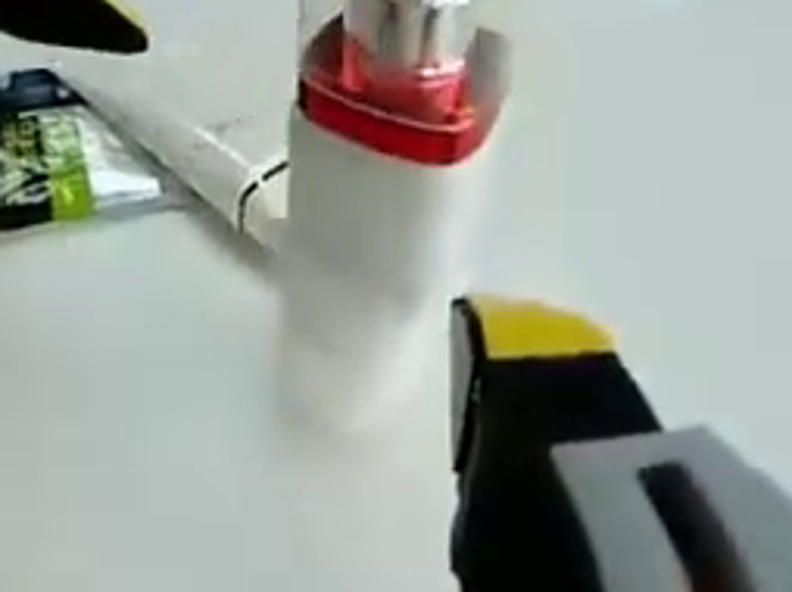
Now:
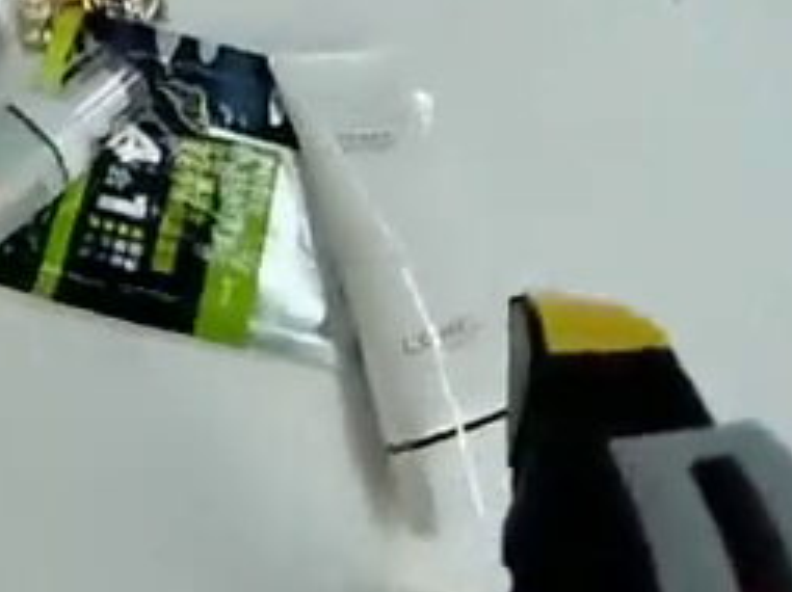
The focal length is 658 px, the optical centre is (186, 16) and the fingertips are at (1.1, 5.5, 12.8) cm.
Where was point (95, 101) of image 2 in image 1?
out of view
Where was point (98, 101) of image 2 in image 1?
out of view
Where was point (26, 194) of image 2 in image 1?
out of view
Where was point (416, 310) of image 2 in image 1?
[239, 164]
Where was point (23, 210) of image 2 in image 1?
out of view
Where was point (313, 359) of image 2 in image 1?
[155, 207]
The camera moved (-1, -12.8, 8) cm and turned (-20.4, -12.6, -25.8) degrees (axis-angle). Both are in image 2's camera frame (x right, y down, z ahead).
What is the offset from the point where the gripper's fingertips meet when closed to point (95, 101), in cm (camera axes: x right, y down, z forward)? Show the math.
In image 1: out of view, so can't triangulate
Depth ~ 21.6 cm
Right of the camera = (x - centre x) * depth / focal length = (95 - 186) * 21.6 / 658 = -3.0 cm
Down from the camera = (y - centre y) * depth / focal length = (101 - 16) * 21.6 / 658 = 2.8 cm
Offset = (right, down, depth) - fingertips = (-3.0, 2.8, 21.6) - (1.1, 5.5, 12.8) = (-4.1, -2.7, 8.8) cm
Would closing now pinch that exact spot? no
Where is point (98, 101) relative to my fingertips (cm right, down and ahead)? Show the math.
In image 1: out of view, so can't triangulate
Depth ~ 21.7 cm
Right of the camera = (x - centre x) * depth / focal length = (98 - 186) * 21.7 / 658 = -2.9 cm
Down from the camera = (y - centre y) * depth / focal length = (101 - 16) * 21.7 / 658 = 2.8 cm
Offset = (right, down, depth) - fingertips = (-2.9, 2.8, 21.7) - (1.1, 5.5, 12.8) = (-4.0, -2.7, 8.9) cm
Would closing now pinch that exact spot? no
